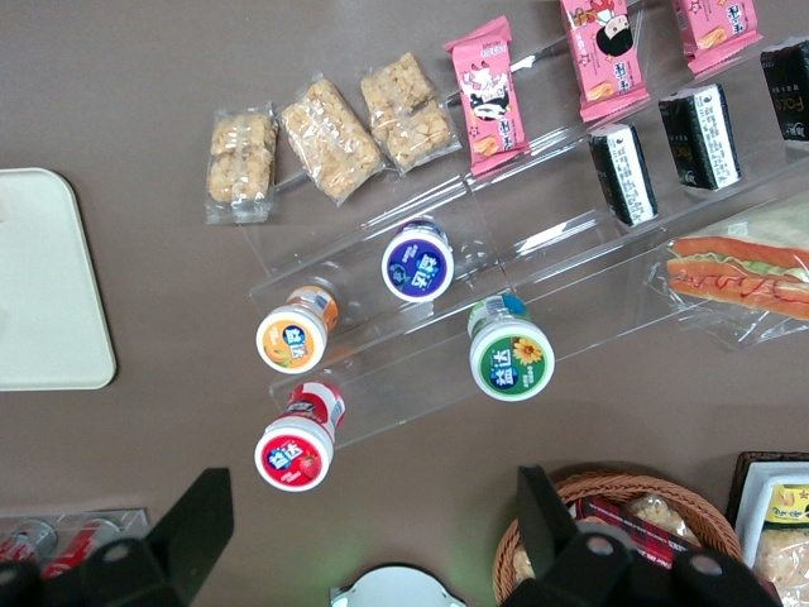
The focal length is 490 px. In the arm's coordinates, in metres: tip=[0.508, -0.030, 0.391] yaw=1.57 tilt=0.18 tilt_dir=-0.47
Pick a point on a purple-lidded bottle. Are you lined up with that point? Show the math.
Purple-lidded bottle: pixel (417, 264)
Spot straight below the gripper: (422, 288)
Offset right in the picture ≈ -0.003 m
Offset up in the picture ≈ 0.019 m
Picture right, in the arm's axes = (cos(yaw), sin(yaw)) = (cos(1.57), sin(1.57)) = (0.001, 1.000)
Picture up, in the arm's axes = (-sin(yaw), cos(yaw)) = (-1.000, 0.001)
Move = offset right * picture right + offset up * picture up = -0.003 * (0.001, 1.000) + 0.019 * (-1.000, 0.001) = (-0.019, -0.003) m
Target = tip + move = (0.508, -0.030) + (-0.019, -0.003) = (0.489, -0.033) m
Length of the move = sqrt((-0.019)^2 + (-0.003)^2) = 0.019 m
Lined up (within 0.02 m)? 0.019 < 0.02, so yes
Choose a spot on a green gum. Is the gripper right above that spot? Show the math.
Green gum: pixel (512, 358)
Spot straight below the gripper: (422, 288)
Offset right in the picture ≈ 0.062 m
Offset up in the picture ≈ -0.032 m
Picture right, in the arm's axes = (cos(yaw), sin(yaw)) = (cos(1.57), sin(1.57)) = (0.001, 1.000)
Picture up, in the arm's axes = (-sin(yaw), cos(yaw)) = (-1.000, 0.001)
Move = offset right * picture right + offset up * picture up = 0.062 * (0.001, 1.000) + (-0.032) * (-1.000, 0.001) = (0.032, 0.062) m
Target = tip + move = (0.508, -0.030) + (0.032, 0.062) = (0.540, 0.032) m
Length of the move = sqrt(0.032^2 + 0.062^2) = 0.070 m
Lined up (within 0.02 m)? 0.070 >= 0.02, so no
